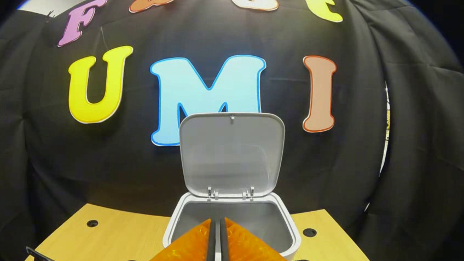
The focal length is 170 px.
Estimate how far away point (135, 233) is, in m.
0.518
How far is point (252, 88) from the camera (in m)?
0.469
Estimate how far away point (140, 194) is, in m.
0.589
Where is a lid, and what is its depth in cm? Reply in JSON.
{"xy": [230, 139], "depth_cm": 30.7}
